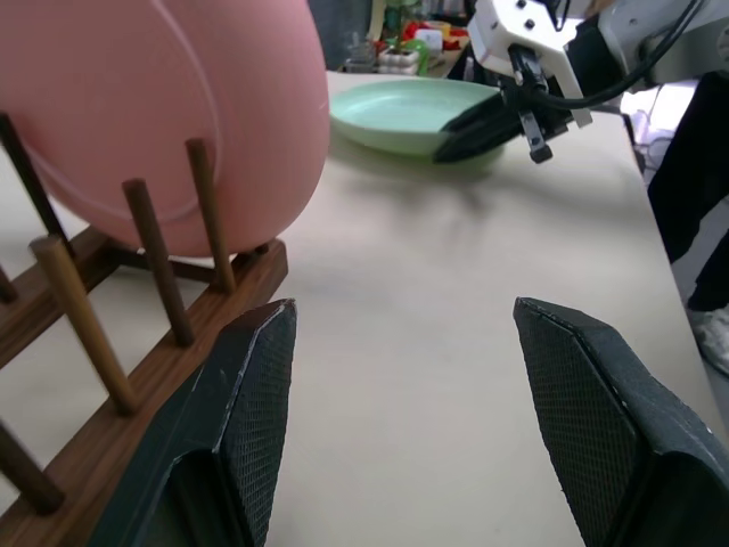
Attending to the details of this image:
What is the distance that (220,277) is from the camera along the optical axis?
220 millimetres

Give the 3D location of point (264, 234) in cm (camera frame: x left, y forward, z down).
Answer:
(5.0, 22.5, -2.0)

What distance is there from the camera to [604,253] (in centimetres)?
29.6

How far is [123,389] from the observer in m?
0.166

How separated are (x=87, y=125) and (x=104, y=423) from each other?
13.0cm

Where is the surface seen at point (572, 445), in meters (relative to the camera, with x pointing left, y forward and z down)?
(-0.036, 0.076, 0.029)

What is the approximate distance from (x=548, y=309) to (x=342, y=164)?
318mm

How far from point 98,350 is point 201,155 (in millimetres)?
84

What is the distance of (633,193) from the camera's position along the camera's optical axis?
364mm

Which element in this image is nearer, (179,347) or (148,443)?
(148,443)

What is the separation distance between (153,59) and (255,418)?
15.6 centimetres

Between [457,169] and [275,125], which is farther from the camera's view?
[457,169]

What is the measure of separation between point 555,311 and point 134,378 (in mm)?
166

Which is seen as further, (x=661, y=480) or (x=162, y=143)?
(x=162, y=143)

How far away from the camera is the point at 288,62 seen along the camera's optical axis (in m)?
0.167

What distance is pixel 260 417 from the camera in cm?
7.4

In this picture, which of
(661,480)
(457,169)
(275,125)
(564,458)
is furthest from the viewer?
(457,169)

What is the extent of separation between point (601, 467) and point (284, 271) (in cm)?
21.7

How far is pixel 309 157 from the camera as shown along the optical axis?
194 mm

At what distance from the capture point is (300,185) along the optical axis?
0.203m

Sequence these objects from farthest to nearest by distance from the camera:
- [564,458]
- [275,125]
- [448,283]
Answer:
[448,283] → [275,125] → [564,458]

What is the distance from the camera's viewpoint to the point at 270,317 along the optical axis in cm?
8.7

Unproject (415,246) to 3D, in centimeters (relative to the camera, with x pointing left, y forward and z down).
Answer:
(-3.3, 29.5, -1.9)
